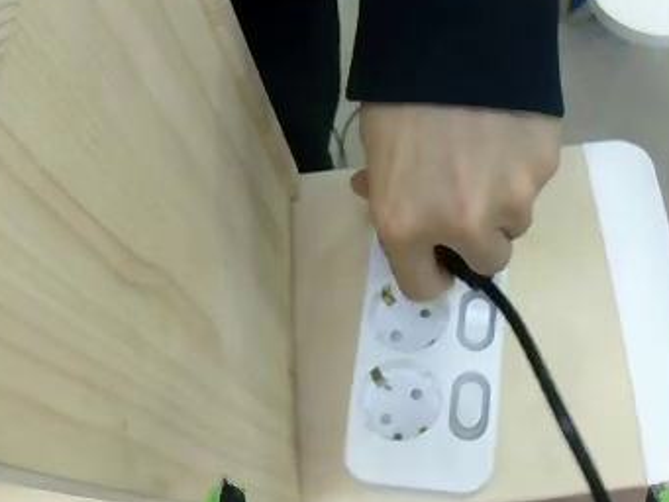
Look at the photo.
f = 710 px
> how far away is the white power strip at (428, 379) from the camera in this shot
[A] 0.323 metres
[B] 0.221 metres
A
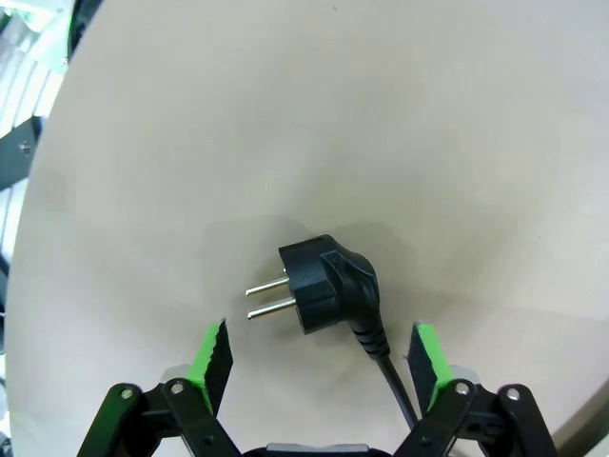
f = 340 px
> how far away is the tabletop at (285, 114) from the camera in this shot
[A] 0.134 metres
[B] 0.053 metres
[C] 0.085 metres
A
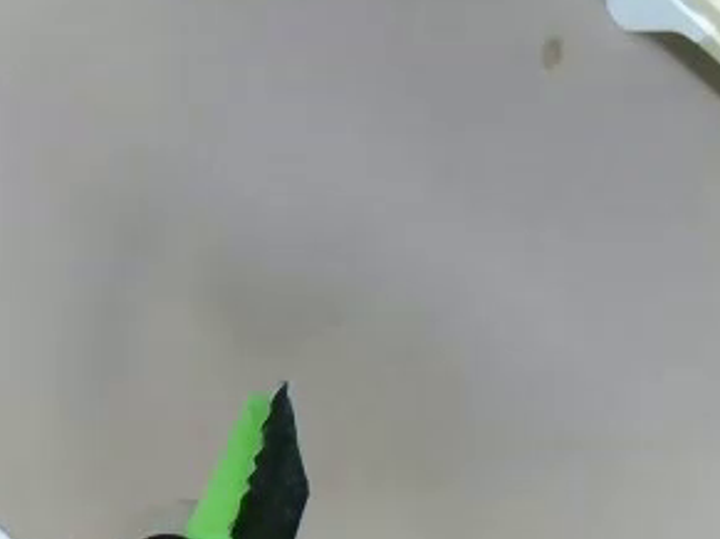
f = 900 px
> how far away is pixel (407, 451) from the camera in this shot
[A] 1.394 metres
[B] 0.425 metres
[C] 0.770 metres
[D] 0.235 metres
B
